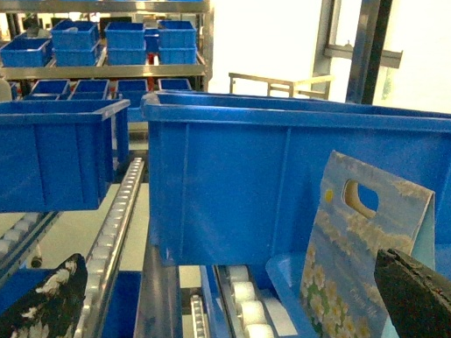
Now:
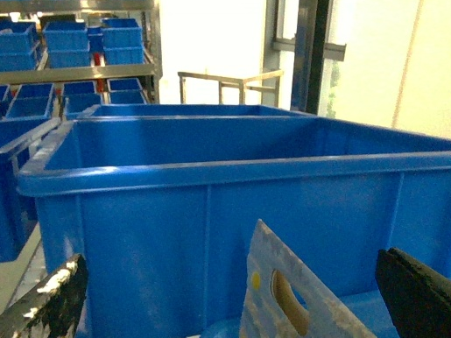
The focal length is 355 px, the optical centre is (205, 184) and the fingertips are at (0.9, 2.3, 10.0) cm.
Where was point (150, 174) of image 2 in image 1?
[244, 113]
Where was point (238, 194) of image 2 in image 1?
[312, 140]
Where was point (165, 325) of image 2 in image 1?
[241, 248]
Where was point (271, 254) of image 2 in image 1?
[344, 170]
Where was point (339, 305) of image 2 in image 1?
[405, 182]
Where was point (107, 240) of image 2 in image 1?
[204, 165]
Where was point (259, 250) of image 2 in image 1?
[333, 171]
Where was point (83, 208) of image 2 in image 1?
[190, 136]
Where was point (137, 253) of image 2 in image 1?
[225, 181]
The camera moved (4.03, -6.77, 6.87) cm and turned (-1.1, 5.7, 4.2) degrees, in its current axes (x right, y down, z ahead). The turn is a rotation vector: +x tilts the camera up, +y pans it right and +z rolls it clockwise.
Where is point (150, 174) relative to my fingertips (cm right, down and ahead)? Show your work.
Same point in image 1: (244, 113)
Lens distortion: small
Without the rotation = (244, 113) rotated by (1.1, -5.7, -4.2) degrees = (203, 105)
Parallax in y = 105 - 174 = -69 px
Pixels from centre = 105 - 184 = -79 px
Depth = (focal length × move down - pixels from centre × move ahead) / parallax = (355 × (-6.77) - (-79) × 6.87) / (-69) = (-2403.35 - (-542.73)) / (-69) = -1860.62 / (-69) = 27.0 cm
Right of the camera = (x - centre x) × depth / focal length = (150 - 205) × 27.0 / 355 = -4.2 cm
Down from the camera = (y - centre y) × depth / focal length = (174 - 184) × 27.0 / 355 = -0.8 cm
From the fingertips = (right, down, depth) - fingertips = (-4.2, -0.8, 27.0) - (0.9, 2.3, 10.0) = (-5.1, -3.1, 17.0) cm
Between the fingers? no
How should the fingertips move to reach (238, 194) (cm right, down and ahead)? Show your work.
Same point in image 1: (312, 140)
Lens distortion: small
Without the rotation = (312, 140) rotated by (1.1, -5.7, -4.2) degrees = (271, 128)
Parallax in y = 128 - 194 = -66 px
Pixels from centre = 128 - 184 = -56 px
Depth = (focal length × move down - pixels from centre × move ahead) / parallax = (355 × (-6.77) - (-56) × 6.87) / (-66) = (-2403.35 - (-384.72)) / (-66) = -2018.63 / (-66) = 30.6 cm
Right of the camera = (x - centre x) × depth / focal length = (238 - 205) × 30.6 / 355 = 2.8 cm
Down from the camera = (y - centre y) × depth / focal length = (194 - 184) × 30.6 / 355 = 0.9 cm
From the fingertips = (right, down, depth) - fingertips = (2.8, 0.9, 30.6) - (0.9, 2.3, 10.0) = (1.9, -1.4, 20.6) cm
Between the fingers? no
